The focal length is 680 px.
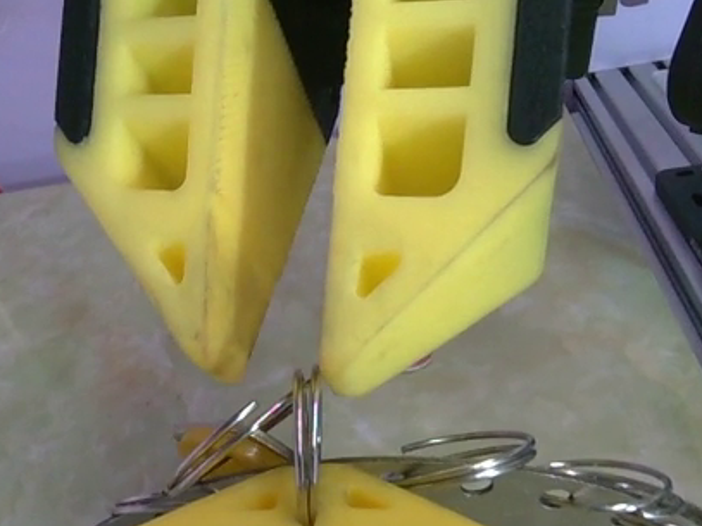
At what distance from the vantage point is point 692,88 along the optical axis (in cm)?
32.3

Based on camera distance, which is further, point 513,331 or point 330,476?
point 513,331

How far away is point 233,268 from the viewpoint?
91 mm

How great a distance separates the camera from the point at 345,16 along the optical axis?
133mm

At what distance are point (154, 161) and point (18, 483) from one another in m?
0.320

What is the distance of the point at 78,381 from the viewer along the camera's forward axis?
0.410m

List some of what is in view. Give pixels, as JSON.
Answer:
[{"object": "brassy key", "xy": [207, 442]}, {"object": "keyring", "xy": [306, 430]}]

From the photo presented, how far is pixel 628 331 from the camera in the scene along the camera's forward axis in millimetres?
359

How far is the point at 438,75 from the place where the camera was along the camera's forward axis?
86 millimetres

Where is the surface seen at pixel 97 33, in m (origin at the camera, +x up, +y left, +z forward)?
(0.033, 0.036, 0.093)

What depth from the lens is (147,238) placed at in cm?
8.8

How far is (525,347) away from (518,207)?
0.978 feet

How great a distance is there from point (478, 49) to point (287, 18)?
0.047 metres

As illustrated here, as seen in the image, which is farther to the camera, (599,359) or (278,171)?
(599,359)

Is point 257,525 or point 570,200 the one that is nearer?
point 257,525

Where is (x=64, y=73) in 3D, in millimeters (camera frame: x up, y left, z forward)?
(27, 41, 93)

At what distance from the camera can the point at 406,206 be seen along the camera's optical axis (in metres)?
0.081

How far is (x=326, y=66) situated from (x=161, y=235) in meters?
0.069
